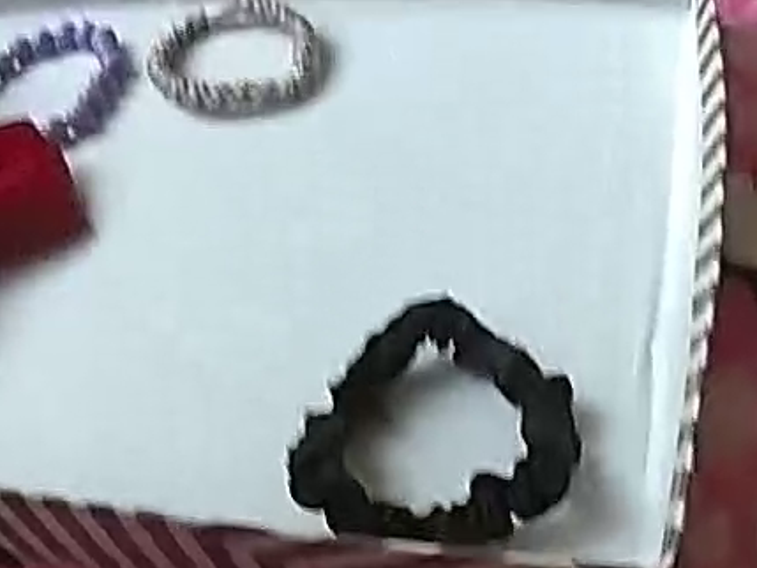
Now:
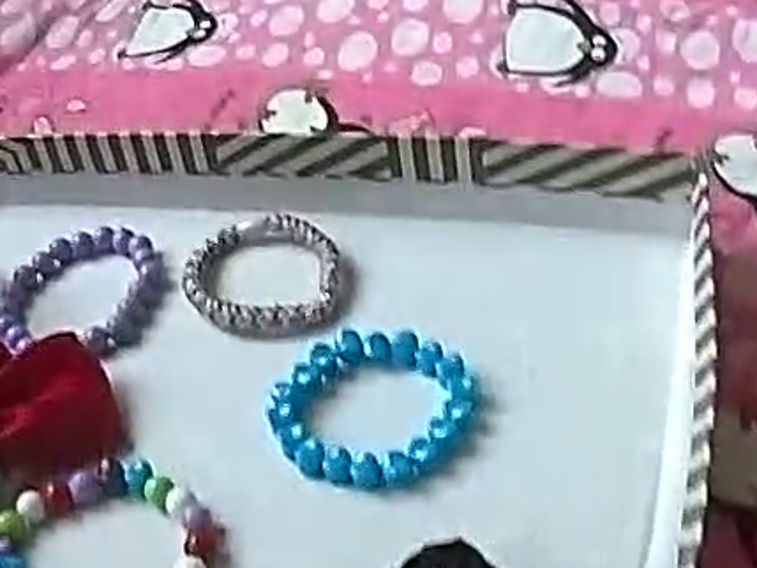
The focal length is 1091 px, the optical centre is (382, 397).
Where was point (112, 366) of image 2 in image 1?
[72, 155]
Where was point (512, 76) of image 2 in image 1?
out of view
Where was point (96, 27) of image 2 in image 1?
out of view
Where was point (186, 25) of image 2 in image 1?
out of view
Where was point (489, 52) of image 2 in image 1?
out of view
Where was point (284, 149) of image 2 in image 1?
out of view
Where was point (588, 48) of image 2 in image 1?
out of view
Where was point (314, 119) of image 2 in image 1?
out of view
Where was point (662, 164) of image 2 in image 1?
out of view
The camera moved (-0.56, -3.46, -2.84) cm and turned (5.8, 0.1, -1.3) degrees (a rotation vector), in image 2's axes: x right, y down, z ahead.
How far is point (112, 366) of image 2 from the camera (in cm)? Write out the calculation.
Match in image 1: (72, 155)
Lens distortion: too large to triangulate
Depth by eye ~ 37.0 cm
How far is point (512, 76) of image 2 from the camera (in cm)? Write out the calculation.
Match in image 1: out of view, so can't triangulate
Depth by eye ~ 45.2 cm
